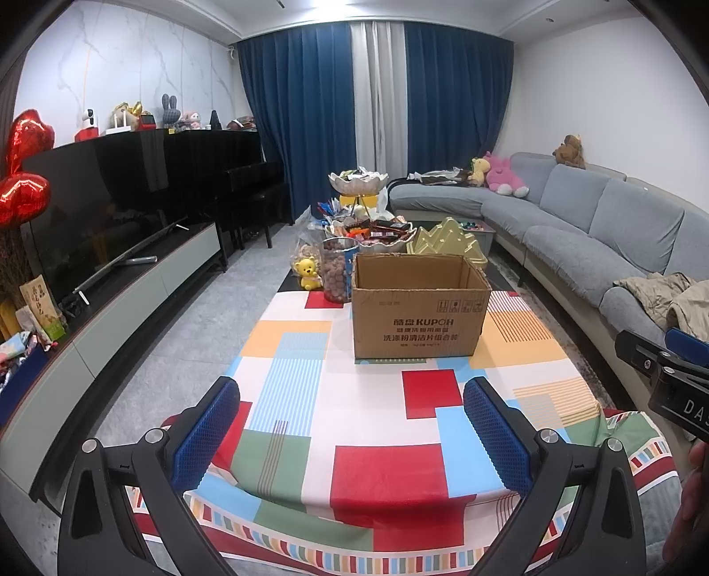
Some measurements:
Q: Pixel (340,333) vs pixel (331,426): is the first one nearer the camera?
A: No.
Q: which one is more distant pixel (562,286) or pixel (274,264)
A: pixel (274,264)
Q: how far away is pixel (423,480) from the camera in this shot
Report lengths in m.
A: 0.289
